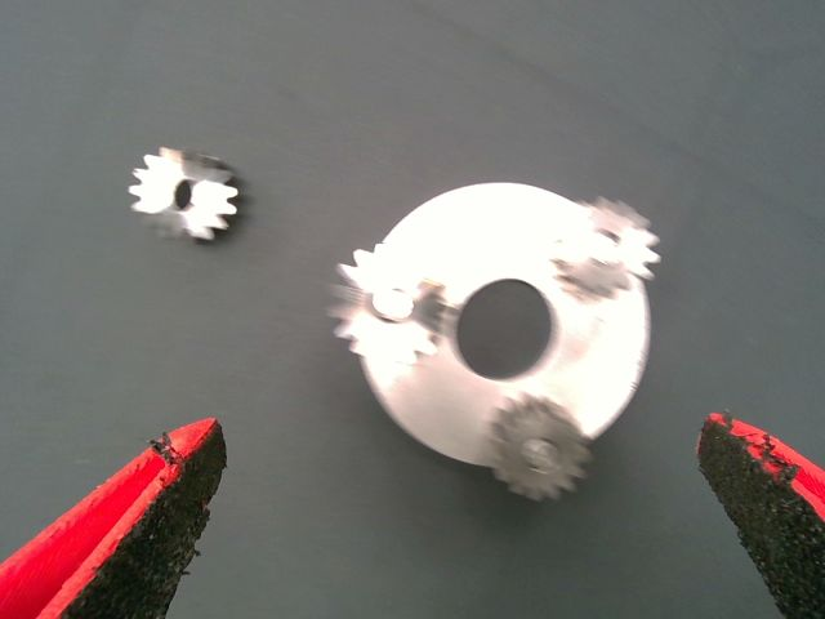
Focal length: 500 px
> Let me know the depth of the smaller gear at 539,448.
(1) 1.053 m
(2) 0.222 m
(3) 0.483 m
2
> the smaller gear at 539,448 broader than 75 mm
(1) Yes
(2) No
2
